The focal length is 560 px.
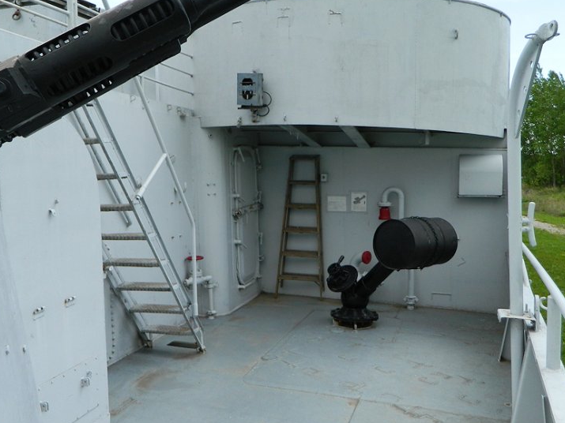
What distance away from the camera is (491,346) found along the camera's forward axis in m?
6.05

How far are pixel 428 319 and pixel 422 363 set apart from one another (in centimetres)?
165

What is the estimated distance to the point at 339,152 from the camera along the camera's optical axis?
7949mm

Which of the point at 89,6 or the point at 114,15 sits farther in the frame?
the point at 89,6

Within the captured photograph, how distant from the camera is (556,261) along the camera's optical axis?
51.0 feet

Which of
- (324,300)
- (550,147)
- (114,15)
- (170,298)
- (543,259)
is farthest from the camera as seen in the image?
(550,147)

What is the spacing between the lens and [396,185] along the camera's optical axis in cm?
773

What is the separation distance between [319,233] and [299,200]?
0.60m

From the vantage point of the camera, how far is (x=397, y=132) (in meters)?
7.54

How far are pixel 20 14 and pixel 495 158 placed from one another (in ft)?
20.2

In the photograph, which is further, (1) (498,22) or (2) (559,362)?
(1) (498,22)

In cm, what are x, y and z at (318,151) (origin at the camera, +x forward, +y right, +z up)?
(805, 53, 86)

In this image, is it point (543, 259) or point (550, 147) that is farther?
point (550, 147)

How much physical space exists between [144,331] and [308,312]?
2.40 metres

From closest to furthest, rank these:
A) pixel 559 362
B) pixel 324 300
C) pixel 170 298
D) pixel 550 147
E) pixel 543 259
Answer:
pixel 559 362, pixel 170 298, pixel 324 300, pixel 543 259, pixel 550 147

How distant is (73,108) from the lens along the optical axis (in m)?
1.81

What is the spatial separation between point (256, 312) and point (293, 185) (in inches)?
77.2

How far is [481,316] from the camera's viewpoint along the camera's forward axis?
24.0ft

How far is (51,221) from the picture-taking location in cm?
342

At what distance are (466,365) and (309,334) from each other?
1772mm

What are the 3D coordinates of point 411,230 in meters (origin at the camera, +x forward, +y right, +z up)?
(5.53, 1.28, -0.18)

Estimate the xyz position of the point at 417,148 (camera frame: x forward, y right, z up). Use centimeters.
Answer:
(761, 185, 86)

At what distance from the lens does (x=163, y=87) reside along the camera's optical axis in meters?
6.62
